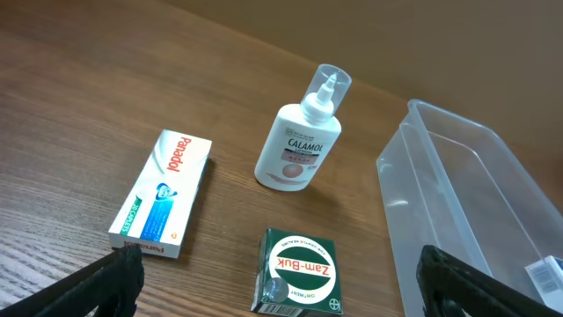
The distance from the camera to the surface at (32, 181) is 232 millimeters.
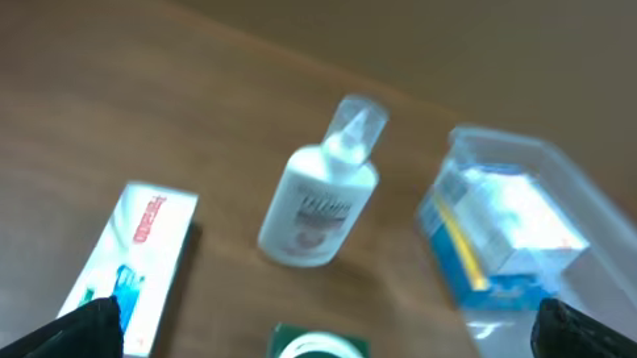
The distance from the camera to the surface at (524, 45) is 560 millimeters.
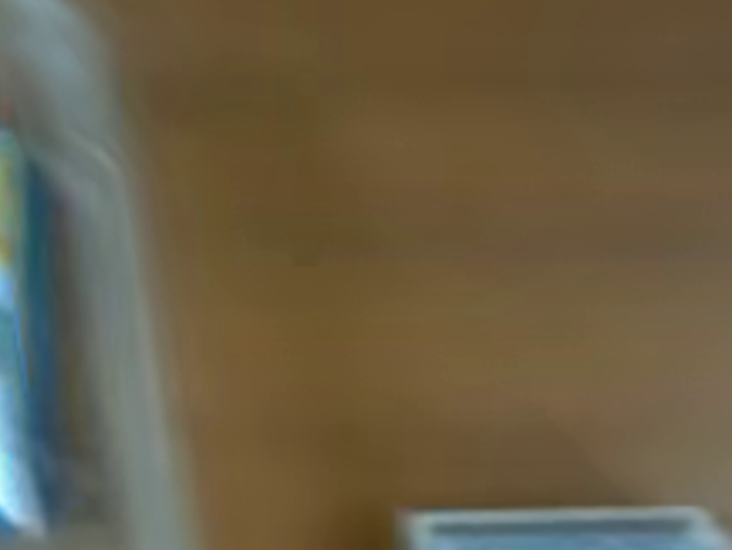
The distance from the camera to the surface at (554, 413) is 343 millimeters.
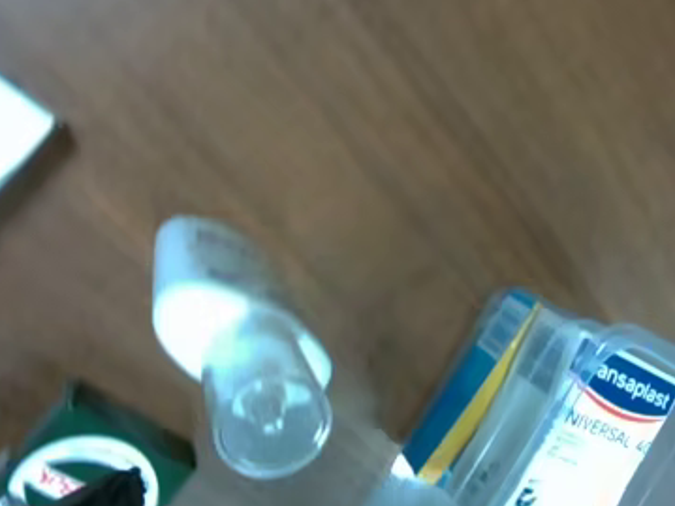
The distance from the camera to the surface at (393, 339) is 318 millimeters.
